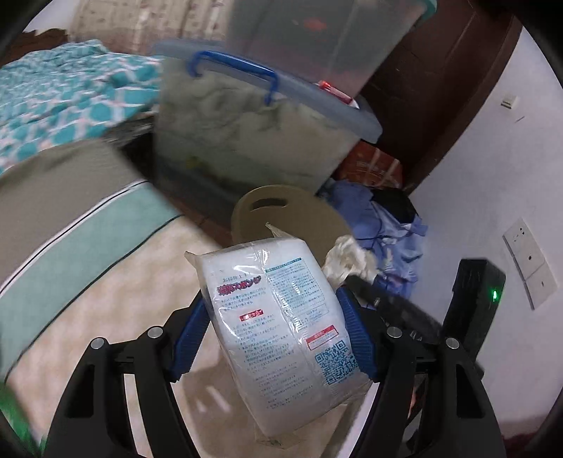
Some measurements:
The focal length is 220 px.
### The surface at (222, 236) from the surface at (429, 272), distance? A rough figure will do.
Just about 72 cm.

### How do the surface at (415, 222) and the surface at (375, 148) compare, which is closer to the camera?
It's the surface at (415, 222).

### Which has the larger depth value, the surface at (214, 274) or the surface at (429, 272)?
The surface at (429, 272), by depth.

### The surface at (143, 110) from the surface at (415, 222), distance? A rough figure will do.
Best guess: 98 cm.

